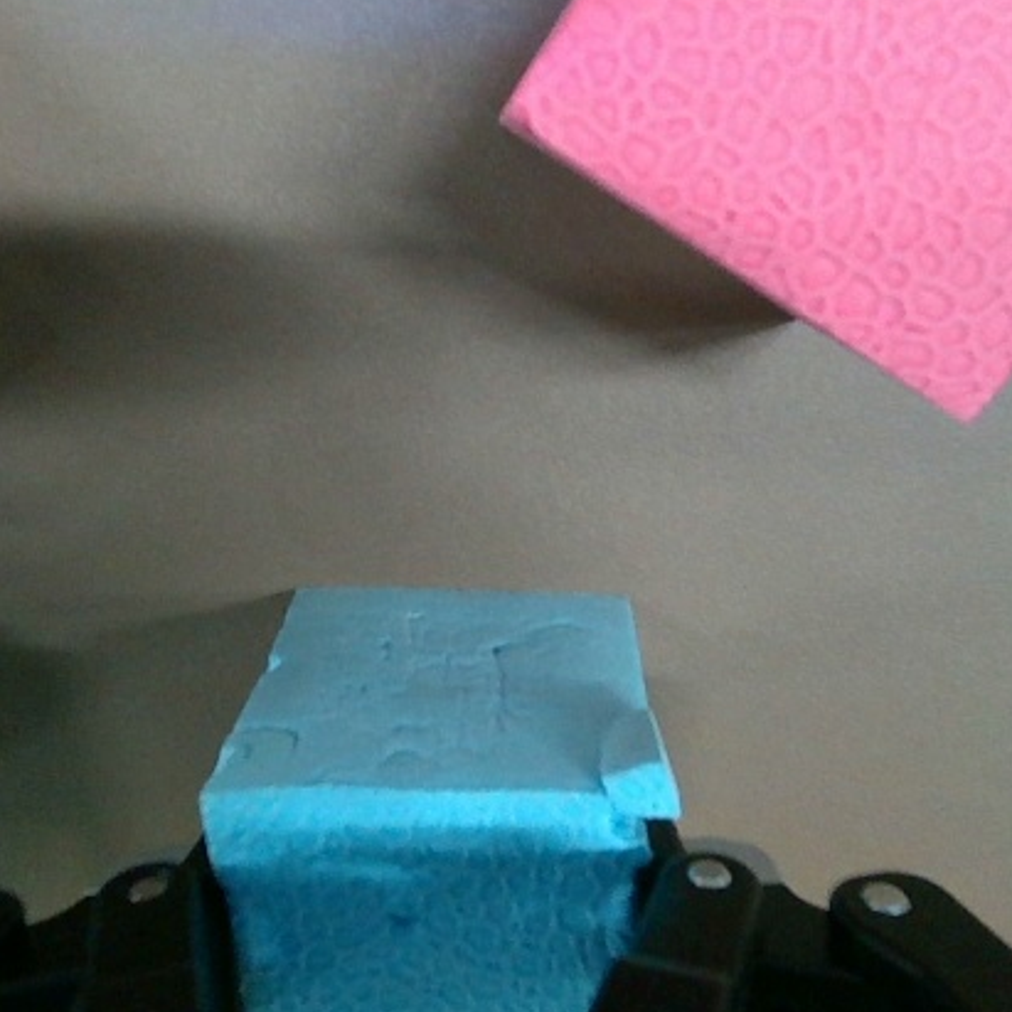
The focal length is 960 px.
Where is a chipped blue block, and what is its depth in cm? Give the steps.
Position in the image: (441, 779)
Opposite edges: (203, 806), (678, 806)
Size in the image = 678 − 203 = 475 px
Real size ≈ 5.9 cm
Depth = focal length × real size ÷ size in the image = 960 × 5.9 ÷ 475 = 11.9 cm
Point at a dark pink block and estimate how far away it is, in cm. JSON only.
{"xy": [899, 75], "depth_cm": 9.0}
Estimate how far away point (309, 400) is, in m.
0.160
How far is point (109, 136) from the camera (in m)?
0.147
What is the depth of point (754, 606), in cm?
17.3
